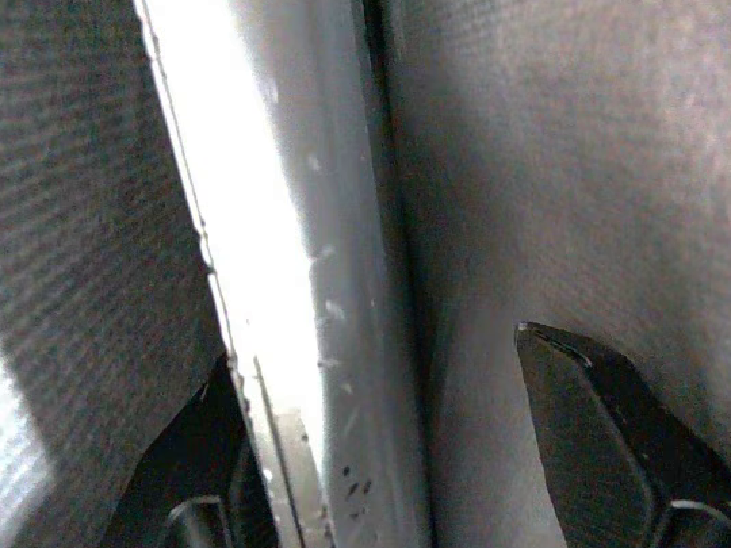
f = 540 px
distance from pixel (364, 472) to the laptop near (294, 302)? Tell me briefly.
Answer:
That's roughly 2.4 cm.
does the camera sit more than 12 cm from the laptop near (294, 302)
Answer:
no
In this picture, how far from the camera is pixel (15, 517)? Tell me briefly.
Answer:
I'd say 6.3 cm.
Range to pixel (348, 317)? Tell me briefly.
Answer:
Somewhere near 6.4 cm.
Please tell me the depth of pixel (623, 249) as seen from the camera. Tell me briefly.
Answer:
It's about 7.2 cm away.
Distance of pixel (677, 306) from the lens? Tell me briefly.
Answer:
Close to 6.6 cm.
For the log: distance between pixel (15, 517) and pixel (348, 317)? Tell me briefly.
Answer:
4.8 cm
